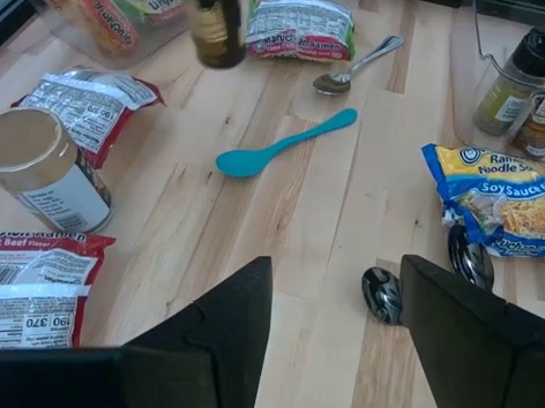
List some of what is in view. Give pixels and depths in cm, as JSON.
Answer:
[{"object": "jar", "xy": [217, 29], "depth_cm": 32.8}]

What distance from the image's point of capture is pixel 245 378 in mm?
76

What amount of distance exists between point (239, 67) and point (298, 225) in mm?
231

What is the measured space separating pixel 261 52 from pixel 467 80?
26.9cm

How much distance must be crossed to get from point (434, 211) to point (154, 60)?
378 millimetres

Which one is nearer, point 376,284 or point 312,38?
point 376,284

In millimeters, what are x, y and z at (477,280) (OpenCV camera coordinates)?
(184, 69, 317)

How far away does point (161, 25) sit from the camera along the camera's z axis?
0.474 meters

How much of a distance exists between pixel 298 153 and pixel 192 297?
0.184 meters

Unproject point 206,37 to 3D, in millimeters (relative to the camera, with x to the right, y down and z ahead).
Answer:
(-57, -145, 333)

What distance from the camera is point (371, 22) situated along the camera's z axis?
529mm

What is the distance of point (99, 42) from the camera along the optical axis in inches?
17.75

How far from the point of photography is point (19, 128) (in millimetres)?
280

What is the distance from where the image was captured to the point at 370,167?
1.306ft

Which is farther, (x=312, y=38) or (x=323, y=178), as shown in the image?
(x=312, y=38)

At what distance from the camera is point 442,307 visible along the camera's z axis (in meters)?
0.077

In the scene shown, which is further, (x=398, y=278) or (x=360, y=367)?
(x=398, y=278)

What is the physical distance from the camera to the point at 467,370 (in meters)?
0.068
